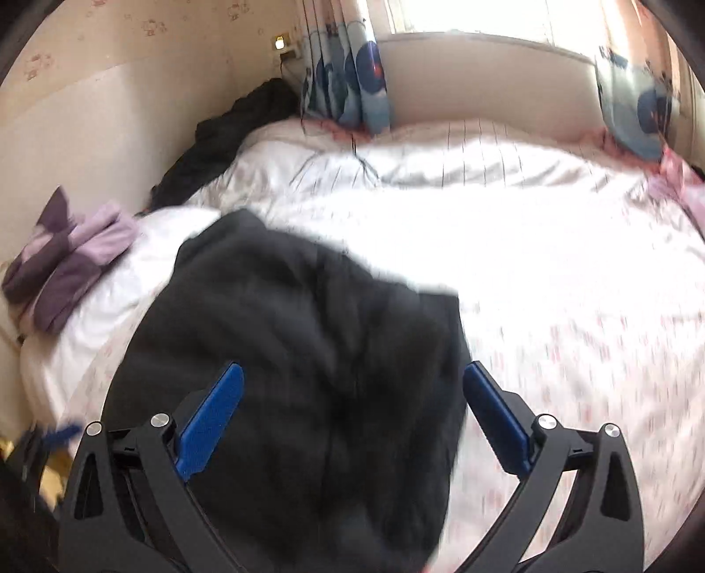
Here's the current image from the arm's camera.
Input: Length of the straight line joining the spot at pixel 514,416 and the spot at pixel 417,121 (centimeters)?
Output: 98.4
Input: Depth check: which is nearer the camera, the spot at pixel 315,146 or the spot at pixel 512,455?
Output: spot at pixel 512,455
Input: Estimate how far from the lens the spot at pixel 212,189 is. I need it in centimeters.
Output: 67.8
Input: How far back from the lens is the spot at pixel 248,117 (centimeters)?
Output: 76.5
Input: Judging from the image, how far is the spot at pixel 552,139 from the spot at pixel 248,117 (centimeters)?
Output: 110.3
